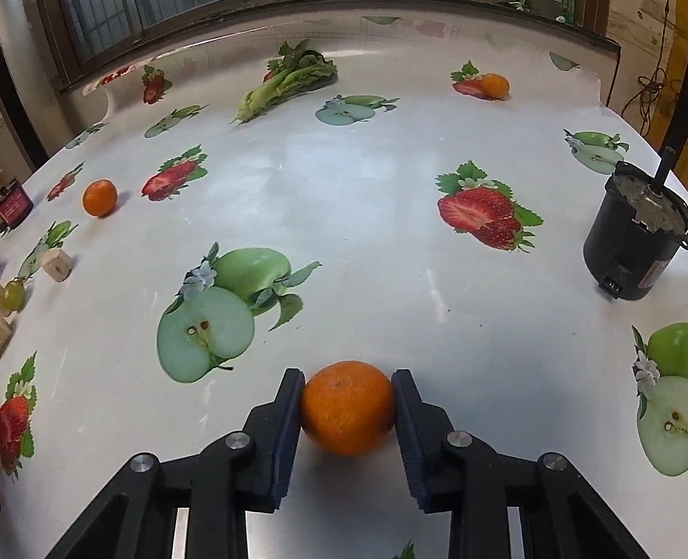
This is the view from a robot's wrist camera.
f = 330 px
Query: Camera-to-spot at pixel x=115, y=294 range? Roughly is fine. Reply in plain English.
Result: I'd estimate 184 mm.
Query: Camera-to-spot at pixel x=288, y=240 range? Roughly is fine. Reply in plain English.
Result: I'd estimate 196 mm.
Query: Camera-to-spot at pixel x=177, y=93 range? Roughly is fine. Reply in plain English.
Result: I'd estimate 444 mm.
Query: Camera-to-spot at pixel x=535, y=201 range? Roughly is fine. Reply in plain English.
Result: I'd estimate 204 mm.
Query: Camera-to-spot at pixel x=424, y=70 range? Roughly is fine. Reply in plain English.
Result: I'd estimate 366 mm.
